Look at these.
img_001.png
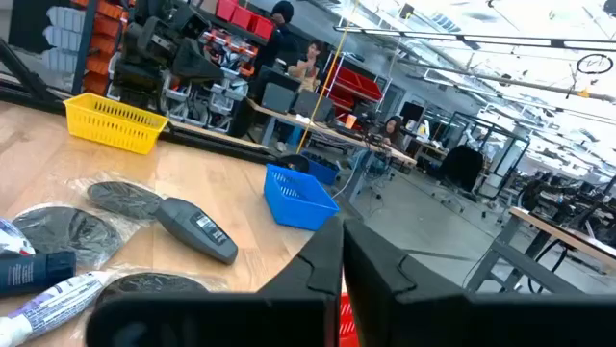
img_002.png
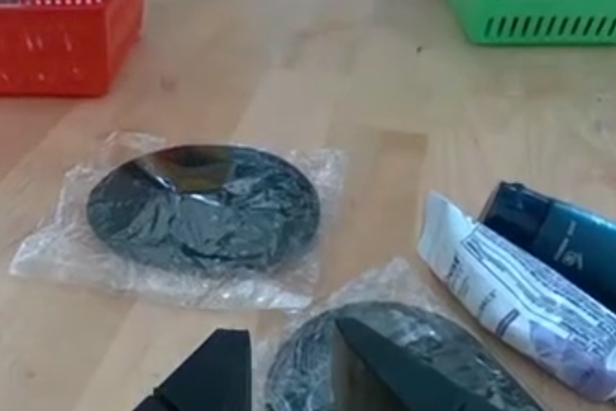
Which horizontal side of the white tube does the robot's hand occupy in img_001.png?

right

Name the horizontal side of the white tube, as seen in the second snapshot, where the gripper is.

left

